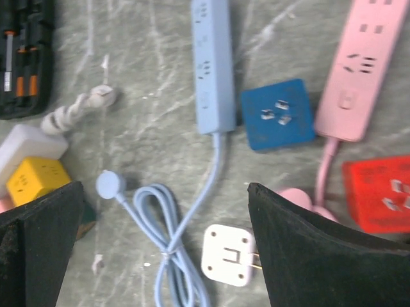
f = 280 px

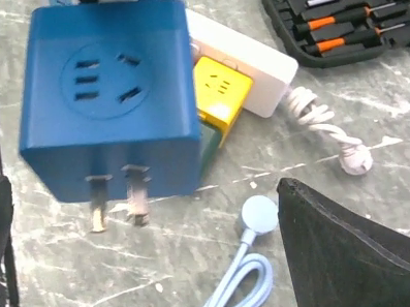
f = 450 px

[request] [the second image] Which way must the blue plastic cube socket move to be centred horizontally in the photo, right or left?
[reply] Right
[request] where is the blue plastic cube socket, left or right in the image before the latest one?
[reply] Right
